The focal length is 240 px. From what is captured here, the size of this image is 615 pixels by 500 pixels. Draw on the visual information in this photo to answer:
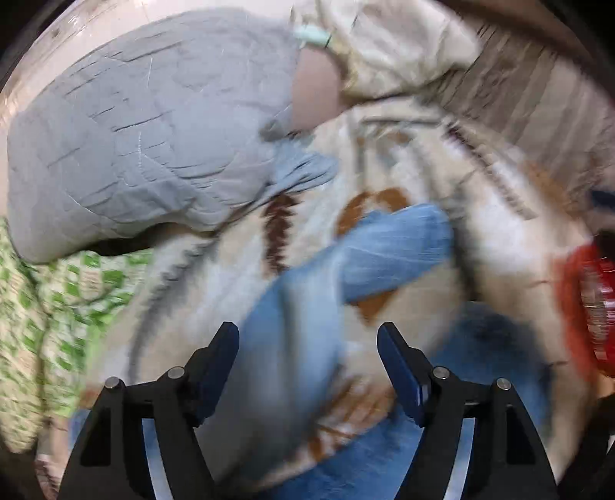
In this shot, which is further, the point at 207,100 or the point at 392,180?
the point at 392,180

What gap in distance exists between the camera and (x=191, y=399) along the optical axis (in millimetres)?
64

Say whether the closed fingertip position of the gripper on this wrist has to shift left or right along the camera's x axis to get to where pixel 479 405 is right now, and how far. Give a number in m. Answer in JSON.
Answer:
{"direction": "right", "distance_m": 0.061}

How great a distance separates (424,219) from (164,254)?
31.8 cm

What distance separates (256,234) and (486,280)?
0.27m

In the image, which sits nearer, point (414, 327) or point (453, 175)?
point (414, 327)

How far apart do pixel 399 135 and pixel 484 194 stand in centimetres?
17.3

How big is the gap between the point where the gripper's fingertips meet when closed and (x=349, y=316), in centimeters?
9.3

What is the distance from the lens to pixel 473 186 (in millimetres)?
265

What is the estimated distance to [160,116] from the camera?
186mm

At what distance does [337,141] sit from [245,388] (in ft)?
1.20

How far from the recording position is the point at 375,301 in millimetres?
217

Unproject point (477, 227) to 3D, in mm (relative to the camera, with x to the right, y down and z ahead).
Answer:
(214, -47, 236)

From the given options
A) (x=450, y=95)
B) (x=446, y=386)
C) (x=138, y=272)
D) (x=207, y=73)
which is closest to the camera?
(x=446, y=386)

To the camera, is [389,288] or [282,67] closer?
[389,288]

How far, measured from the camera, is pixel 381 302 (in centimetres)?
21.6

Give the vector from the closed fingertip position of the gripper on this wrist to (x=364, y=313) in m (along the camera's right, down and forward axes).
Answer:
(0.054, 0.011, 0.082)

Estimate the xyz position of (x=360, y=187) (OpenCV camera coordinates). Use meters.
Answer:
(0.069, -0.098, 0.285)

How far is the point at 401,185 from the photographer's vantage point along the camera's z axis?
0.28 m

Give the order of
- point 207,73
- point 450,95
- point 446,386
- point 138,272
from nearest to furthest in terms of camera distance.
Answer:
point 446,386, point 207,73, point 138,272, point 450,95

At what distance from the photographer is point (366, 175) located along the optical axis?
29.6 cm

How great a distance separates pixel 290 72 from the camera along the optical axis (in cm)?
28.2

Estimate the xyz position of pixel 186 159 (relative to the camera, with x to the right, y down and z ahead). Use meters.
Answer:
(-0.125, -0.109, 0.206)

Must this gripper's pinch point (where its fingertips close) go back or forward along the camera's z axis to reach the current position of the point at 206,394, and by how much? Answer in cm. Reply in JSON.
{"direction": "back", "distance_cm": 6.1}

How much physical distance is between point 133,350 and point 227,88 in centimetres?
33.2

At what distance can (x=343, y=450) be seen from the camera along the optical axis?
0.482 feet

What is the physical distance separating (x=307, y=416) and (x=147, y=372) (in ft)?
0.60
